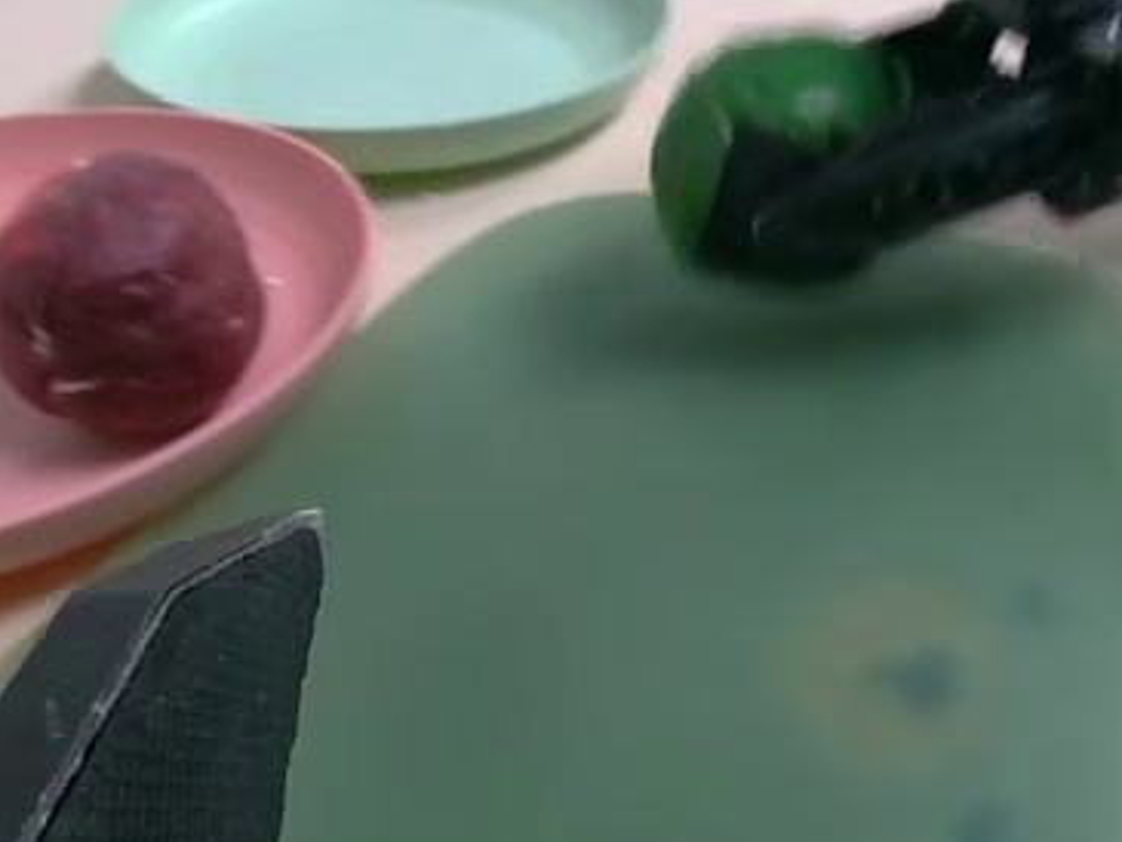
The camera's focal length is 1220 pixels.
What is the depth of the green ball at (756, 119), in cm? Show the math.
Actual size: about 5.5 cm
Endpoints: (652, 195), (862, 44)
Size in the image = sqrt((862 - 652)^2 + (195 - 44)^2) = 259 px
Distance from the camera = focal length * actual size / size in the image = 1220 * 5.5 / 259 = 25.9 cm
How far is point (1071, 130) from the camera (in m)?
0.253
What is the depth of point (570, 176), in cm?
36.6
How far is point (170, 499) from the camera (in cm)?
23.8
